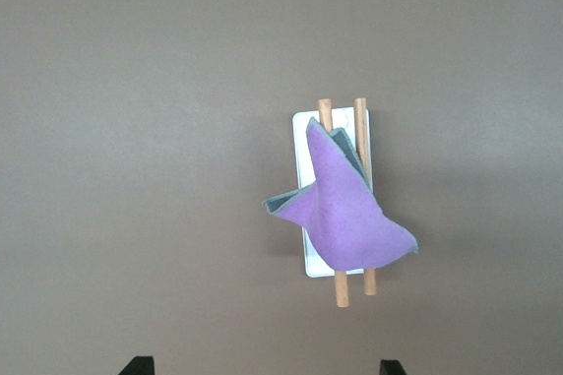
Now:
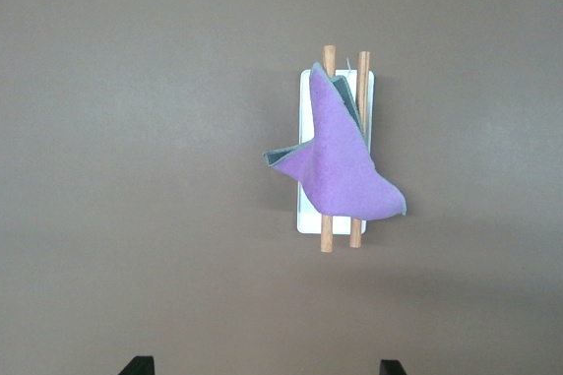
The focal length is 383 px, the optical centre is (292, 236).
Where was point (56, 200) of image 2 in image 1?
[54, 271]
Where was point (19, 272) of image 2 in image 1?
[24, 348]
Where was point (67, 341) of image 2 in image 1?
out of view
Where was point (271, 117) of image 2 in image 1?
[266, 164]
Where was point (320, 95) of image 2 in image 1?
[320, 152]
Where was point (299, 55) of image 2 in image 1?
[290, 99]
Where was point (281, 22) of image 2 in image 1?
[266, 65]
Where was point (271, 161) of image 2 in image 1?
[272, 209]
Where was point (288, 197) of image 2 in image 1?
[293, 242]
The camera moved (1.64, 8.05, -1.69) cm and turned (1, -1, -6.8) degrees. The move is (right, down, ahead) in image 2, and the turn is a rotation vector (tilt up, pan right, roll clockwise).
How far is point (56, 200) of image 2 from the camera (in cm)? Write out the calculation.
Match in image 1: (54, 271)
Lens distortion: small
Corrected for the turn = (54, 271) rotated by (-1, 1, 6.8) degrees = (60, 250)
Disparity in y = 250 - 200 = 50 px
Pixels from centre = 250 - 236 = 14 px
Depth = (focal length * move down - pixels from centre * move ahead) / disparity = (383 * 8.05 - 14 * (-1.69)) / 50 = (3083.15 - (-23.66)) / 50 = 3106.81 / 50 = 62.1 cm
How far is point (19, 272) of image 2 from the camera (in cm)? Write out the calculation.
Match in image 1: (24, 348)
Lens distortion: small
Corrected for the turn = (24, 348) rotated by (-1, 1, 6.8) degrees = (21, 322)
Disparity in y = 322 - 272 = 50 px
Pixels from centre = 322 - 236 = 86 px
Depth = (focal length * move down - pixels from centre * move ahead) / disparity = (383 * 8.05 - 86 * (-1.69)) / 50 = (3083.15 - (-145.34)) / 50 = 3228.49 / 50 = 64.6 cm
